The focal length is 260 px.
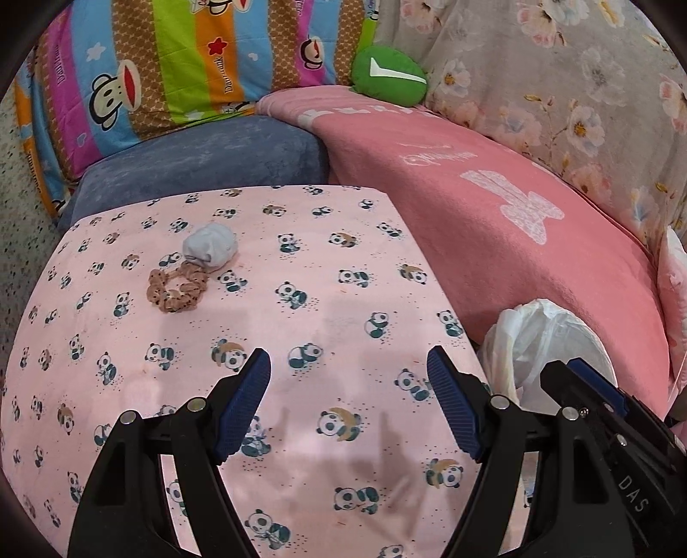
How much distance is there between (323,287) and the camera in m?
0.284

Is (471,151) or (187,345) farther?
(471,151)

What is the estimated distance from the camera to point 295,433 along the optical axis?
180 mm

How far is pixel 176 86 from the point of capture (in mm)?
516

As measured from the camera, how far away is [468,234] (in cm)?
41.2

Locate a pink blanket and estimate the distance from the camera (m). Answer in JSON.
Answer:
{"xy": [515, 223], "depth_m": 0.371}

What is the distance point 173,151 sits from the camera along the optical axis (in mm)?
538

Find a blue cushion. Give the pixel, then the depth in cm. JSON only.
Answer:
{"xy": [206, 163], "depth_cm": 50.3}

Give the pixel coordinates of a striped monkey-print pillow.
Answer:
(171,64)

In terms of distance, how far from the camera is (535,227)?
0.382 metres

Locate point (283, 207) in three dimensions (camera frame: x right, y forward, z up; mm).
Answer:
(-98, 373, 109)

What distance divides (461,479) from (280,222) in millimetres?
362

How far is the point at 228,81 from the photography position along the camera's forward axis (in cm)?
62.7

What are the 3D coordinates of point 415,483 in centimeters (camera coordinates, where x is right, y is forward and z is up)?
(5.2, 16.0, -16.1)

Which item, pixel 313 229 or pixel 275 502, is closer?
pixel 275 502

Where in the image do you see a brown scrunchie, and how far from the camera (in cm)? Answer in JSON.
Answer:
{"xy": [176, 289], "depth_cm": 25.1}

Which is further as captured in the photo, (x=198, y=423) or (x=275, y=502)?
(x=275, y=502)

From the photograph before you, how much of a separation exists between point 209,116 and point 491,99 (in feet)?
3.446

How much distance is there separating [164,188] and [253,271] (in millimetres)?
376

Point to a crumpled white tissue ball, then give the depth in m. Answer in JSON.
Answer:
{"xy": [211, 250], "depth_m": 0.243}

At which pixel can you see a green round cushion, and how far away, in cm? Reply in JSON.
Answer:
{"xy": [388, 74], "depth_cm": 87.1}

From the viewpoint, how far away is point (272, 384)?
205 mm
